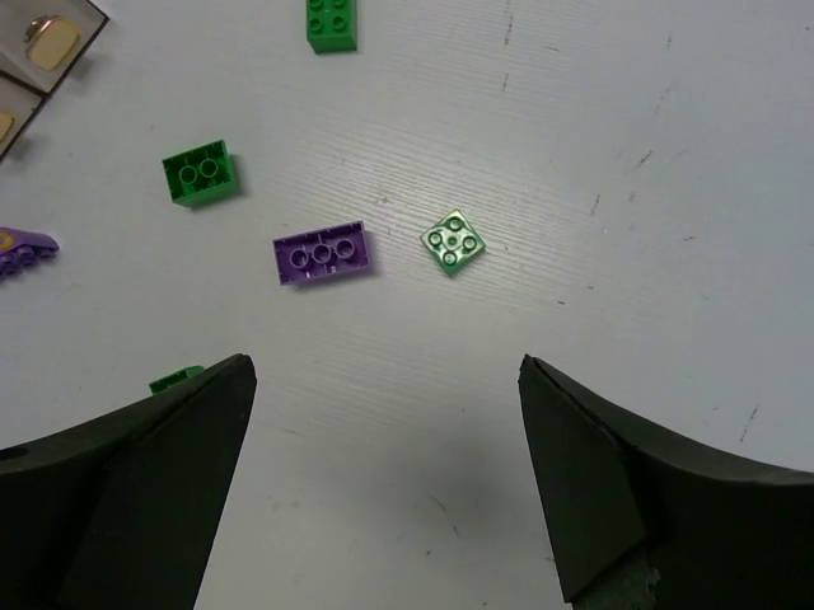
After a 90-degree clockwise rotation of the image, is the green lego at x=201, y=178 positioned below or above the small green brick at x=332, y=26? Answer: above
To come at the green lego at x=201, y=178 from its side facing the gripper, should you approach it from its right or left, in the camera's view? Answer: right
